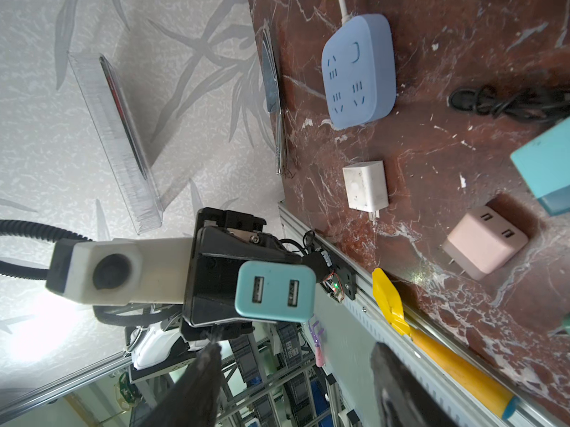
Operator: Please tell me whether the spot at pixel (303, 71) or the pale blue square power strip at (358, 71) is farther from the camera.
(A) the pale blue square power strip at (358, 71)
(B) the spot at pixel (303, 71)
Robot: (B) the spot at pixel (303, 71)
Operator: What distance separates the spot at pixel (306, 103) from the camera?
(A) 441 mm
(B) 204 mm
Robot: (A) 441 mm
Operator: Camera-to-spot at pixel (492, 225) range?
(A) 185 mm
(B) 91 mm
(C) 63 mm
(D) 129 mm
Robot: (A) 185 mm
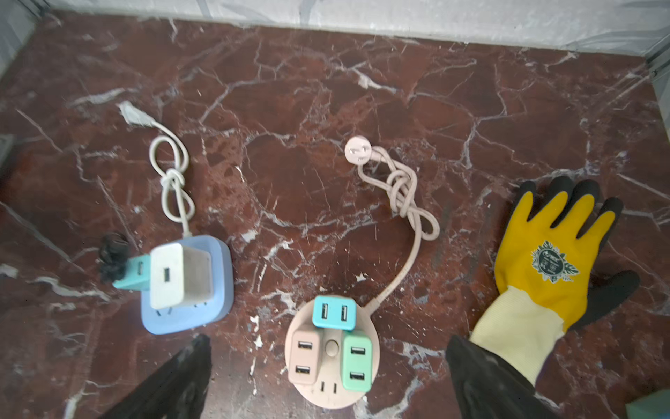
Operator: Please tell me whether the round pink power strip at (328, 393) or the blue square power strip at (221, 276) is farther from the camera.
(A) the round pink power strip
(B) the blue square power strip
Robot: (B) the blue square power strip
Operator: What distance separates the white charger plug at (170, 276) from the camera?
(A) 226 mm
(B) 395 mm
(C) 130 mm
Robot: (A) 226 mm
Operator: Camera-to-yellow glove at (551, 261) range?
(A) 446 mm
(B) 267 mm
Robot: (B) 267 mm
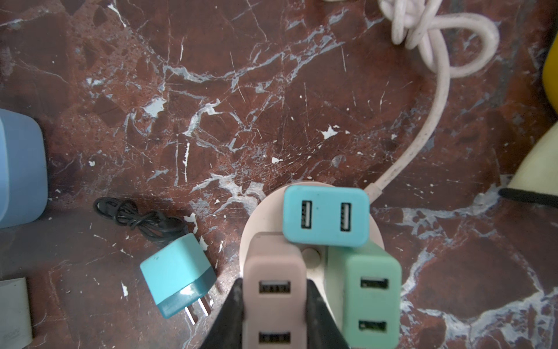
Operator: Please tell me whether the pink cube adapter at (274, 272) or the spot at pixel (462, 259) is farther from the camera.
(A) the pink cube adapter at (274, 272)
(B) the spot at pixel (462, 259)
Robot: (B) the spot at pixel (462, 259)
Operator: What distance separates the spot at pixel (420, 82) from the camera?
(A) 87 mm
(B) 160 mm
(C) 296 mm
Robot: (B) 160 mm
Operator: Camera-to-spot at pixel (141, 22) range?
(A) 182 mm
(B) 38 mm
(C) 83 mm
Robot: (A) 182 mm
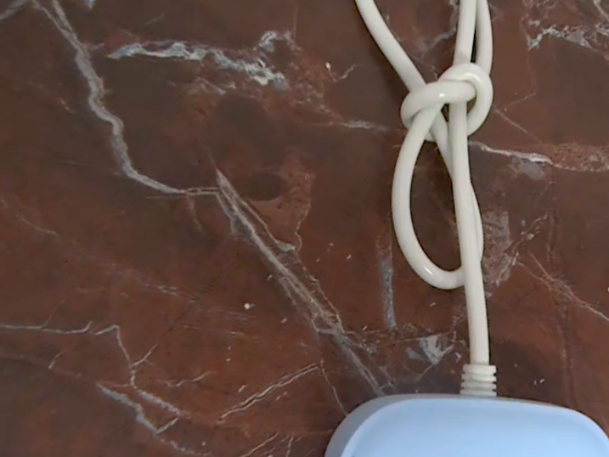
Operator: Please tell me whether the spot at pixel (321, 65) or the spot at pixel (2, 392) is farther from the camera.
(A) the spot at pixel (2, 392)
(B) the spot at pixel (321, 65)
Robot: (B) the spot at pixel (321, 65)
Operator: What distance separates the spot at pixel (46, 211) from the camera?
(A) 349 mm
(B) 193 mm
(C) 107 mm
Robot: (B) 193 mm
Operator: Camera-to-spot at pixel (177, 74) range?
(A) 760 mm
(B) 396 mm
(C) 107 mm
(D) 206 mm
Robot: (D) 206 mm
